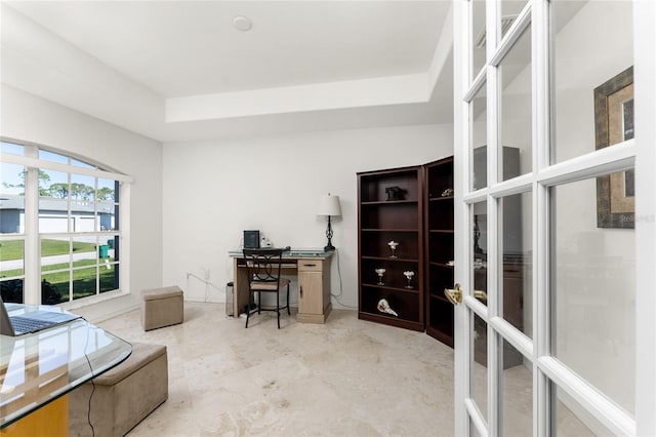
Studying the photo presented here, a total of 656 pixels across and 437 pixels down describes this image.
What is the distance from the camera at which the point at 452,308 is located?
3064mm

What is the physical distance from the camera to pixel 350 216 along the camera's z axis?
3.93 metres

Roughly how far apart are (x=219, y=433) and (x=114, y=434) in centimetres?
57

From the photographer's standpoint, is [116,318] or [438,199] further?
[116,318]

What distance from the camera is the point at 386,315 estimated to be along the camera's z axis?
3.38m

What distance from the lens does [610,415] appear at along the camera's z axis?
0.38 meters

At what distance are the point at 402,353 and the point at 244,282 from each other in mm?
2192

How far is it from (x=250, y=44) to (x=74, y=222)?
3038 millimetres

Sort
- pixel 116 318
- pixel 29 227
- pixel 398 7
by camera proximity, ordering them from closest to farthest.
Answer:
pixel 398 7
pixel 29 227
pixel 116 318

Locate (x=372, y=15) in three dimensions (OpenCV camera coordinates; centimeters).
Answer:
(36, -163, 220)

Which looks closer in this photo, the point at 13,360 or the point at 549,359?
the point at 549,359

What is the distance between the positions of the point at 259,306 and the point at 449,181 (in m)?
2.75

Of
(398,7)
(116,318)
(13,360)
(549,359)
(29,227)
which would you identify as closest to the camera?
(549,359)

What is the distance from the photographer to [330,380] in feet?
6.98

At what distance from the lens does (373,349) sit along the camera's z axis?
8.68 feet

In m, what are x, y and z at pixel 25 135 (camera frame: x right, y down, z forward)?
(-3.04, -0.83, 2.75)

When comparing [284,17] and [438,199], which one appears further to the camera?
[438,199]

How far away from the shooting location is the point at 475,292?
0.85 meters

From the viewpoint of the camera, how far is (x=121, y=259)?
391 cm

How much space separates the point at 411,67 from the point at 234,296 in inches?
135

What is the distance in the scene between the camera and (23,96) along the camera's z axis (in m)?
2.72

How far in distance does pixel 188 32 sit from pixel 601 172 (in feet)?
9.71

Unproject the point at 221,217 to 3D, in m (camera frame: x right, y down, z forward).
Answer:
(-1.68, -0.01, 4.32)
